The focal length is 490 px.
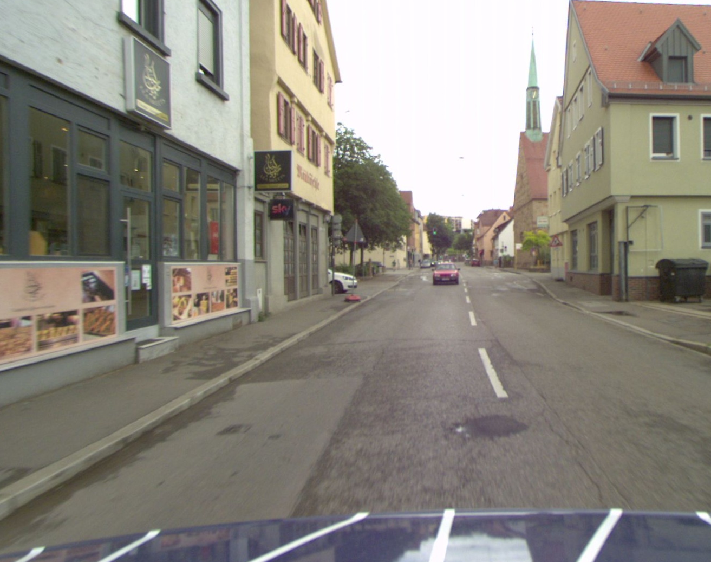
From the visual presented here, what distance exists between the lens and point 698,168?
1458cm

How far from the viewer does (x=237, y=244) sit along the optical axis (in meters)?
12.1

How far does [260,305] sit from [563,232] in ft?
75.4

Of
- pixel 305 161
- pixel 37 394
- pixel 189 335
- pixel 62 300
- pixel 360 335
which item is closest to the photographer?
pixel 37 394

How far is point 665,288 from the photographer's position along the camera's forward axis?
563 inches

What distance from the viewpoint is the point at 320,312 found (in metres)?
15.8

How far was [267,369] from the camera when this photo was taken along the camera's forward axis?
27.9 feet

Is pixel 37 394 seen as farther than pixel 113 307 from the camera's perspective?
No

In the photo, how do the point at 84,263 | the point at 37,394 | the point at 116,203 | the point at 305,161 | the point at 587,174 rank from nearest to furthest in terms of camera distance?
the point at 37,394, the point at 84,263, the point at 116,203, the point at 305,161, the point at 587,174

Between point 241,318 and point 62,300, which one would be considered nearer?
point 62,300

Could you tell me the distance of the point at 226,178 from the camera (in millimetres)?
11637

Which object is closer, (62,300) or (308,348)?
(62,300)

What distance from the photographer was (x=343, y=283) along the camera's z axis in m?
24.0

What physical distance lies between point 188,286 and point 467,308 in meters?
9.45

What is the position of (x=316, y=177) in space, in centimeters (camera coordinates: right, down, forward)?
(-125, -374, 1829)

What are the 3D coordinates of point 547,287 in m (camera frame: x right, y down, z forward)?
(10.33, 0.37, 24.87)

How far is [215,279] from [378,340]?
356cm

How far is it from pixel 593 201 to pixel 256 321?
13337mm

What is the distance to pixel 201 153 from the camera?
1025cm

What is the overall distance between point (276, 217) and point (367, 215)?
23.6m

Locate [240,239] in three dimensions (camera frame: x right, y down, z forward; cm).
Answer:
(-251, -98, 1216)

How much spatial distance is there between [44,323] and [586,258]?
19969 mm

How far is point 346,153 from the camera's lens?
3843 centimetres
